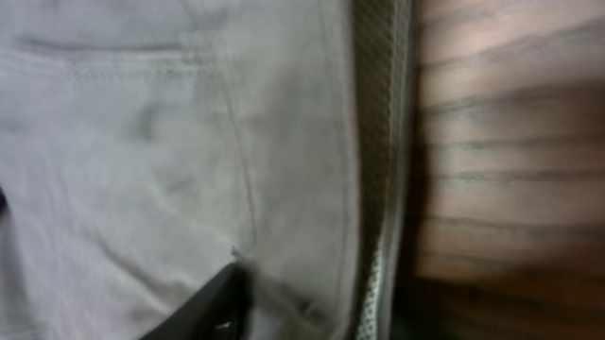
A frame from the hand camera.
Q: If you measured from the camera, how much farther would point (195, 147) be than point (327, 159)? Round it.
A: In this image, point (195, 147) is behind point (327, 159) by roughly 0.03 metres.
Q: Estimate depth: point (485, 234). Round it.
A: The estimated depth of point (485, 234) from the camera is 0.08 metres.
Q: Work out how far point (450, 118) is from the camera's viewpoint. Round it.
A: Point (450, 118) appears at a camera distance of 0.08 metres.
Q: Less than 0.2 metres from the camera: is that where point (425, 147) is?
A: Yes
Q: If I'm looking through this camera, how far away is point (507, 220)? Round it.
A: In this image, the depth of point (507, 220) is roughly 0.07 metres.
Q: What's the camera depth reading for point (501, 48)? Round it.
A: Point (501, 48) appears at a camera distance of 0.07 metres.
